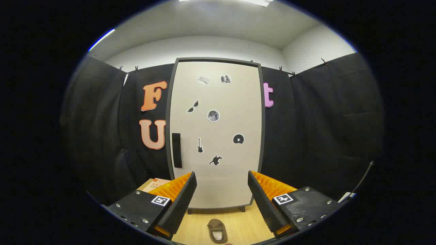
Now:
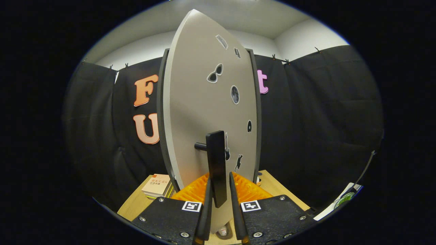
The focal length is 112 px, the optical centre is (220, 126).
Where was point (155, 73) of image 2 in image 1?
[164, 80]
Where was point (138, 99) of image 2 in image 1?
[145, 104]
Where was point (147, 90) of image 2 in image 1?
[155, 96]
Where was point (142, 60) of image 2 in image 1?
[152, 64]
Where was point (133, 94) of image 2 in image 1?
[141, 98]
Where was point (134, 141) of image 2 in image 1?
[138, 144]
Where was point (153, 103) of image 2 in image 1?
[160, 110]
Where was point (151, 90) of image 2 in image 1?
[159, 96]
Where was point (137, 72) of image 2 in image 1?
[146, 77]
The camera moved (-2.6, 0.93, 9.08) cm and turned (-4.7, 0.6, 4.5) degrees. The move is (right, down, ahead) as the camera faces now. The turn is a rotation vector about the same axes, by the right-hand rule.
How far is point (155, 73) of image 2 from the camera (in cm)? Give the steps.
Same point in image 1: (164, 80)
Lens distortion: too large to triangulate
Depth ~ 73.0 cm
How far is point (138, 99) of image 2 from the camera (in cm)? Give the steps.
Same point in image 1: (145, 104)
Lens distortion: too large to triangulate
Depth ~ 73.6 cm
